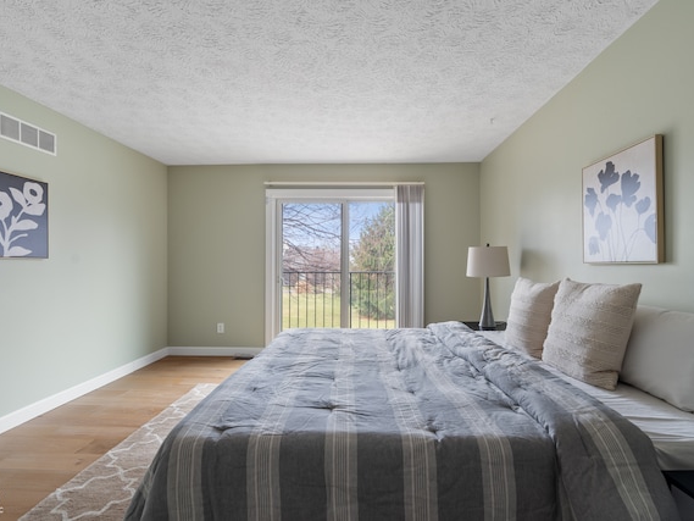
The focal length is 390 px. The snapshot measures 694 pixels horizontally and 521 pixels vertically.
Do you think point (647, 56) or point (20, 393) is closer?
point (647, 56)

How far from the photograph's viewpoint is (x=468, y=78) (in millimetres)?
2614

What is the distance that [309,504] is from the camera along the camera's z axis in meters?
1.17

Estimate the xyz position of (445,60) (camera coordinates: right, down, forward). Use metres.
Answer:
(0.61, -1.23, 2.38)

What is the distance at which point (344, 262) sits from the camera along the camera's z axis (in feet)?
15.9

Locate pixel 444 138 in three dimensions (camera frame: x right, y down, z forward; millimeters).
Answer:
(969, -1210, 3846)

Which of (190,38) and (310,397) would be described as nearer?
(310,397)

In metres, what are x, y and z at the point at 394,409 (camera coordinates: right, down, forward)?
(0.18, 0.56, 1.46)

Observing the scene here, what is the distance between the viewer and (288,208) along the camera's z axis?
4876 millimetres

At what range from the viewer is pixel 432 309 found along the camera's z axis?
4.75m

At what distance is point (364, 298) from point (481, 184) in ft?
6.54

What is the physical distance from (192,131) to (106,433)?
260 cm

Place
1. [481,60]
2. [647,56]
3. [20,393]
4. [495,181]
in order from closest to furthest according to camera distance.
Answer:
[647,56]
[481,60]
[20,393]
[495,181]

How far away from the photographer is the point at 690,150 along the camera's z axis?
1706 mm

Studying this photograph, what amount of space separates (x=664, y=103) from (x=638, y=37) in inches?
17.0

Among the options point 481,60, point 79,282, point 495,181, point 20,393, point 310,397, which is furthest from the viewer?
point 495,181

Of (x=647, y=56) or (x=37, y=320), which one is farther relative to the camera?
(x=37, y=320)

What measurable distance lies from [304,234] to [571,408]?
12.8 ft

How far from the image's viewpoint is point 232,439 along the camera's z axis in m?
1.23

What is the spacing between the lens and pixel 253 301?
15.9 feet

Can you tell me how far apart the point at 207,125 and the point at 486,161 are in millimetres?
3081

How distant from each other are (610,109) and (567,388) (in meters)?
1.74

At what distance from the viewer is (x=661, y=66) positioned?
1.86m
